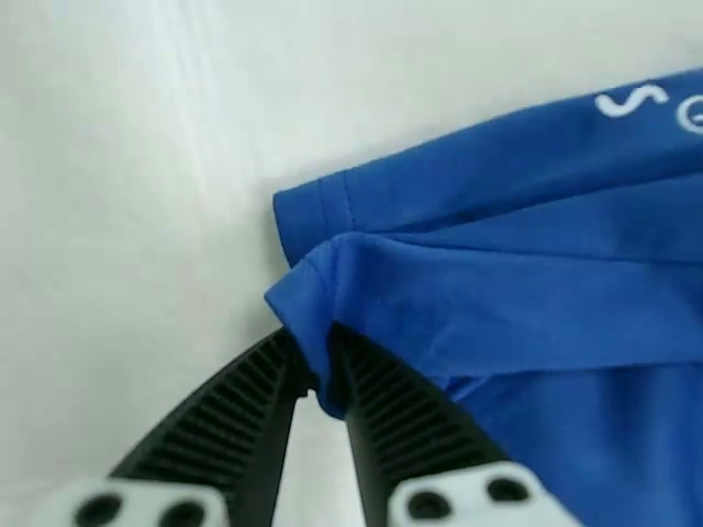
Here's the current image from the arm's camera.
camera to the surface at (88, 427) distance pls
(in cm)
15.2 cm from the camera.

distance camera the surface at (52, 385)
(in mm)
I'd say 151 mm.

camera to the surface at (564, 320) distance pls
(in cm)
It's roughly 12.4 cm from the lens.

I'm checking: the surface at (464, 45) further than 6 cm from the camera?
Yes.

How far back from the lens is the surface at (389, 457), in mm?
It's roughly 86 mm from the lens.

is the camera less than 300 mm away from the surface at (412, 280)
Yes.

